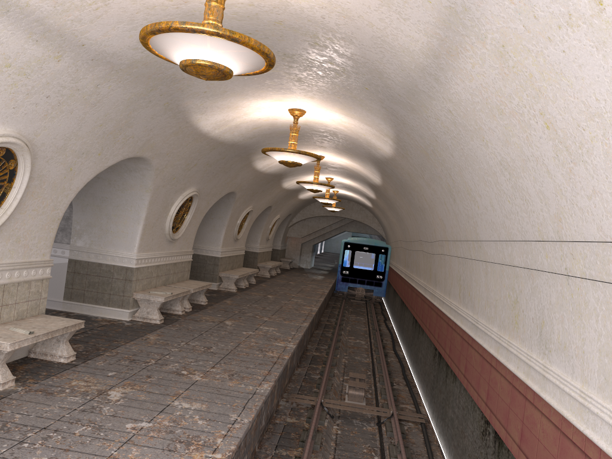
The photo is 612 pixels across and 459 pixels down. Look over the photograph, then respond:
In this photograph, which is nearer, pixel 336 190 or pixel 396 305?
pixel 396 305

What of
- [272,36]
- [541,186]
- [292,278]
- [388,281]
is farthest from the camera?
[388,281]

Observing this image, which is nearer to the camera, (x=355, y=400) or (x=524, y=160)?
(x=524, y=160)

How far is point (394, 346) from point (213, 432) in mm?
11069

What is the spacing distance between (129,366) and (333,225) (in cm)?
2312

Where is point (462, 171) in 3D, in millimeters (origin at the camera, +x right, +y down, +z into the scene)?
(1703, -629, 5776)

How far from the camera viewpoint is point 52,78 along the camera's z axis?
5.23 meters

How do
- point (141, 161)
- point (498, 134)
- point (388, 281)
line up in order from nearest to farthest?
point (498, 134), point (141, 161), point (388, 281)

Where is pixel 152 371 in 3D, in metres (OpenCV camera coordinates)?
(-1.97, 1.81, 6.78)

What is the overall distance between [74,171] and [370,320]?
15161 mm

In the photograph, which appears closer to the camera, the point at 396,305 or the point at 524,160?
the point at 524,160

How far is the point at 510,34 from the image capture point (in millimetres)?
2963

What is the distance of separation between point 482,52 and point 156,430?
4.23m

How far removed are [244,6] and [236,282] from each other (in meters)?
12.8

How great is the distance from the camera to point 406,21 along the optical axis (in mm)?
3916

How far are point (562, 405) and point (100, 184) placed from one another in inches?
322

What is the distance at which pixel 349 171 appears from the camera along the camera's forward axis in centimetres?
1516

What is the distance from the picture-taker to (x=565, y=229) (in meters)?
3.57

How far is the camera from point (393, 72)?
514 centimetres

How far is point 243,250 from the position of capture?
18777 mm

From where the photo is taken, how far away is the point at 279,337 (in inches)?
389

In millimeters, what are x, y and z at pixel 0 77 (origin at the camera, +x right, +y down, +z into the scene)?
(-2720, -1353, 4715)

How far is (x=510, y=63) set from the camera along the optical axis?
3.20 m
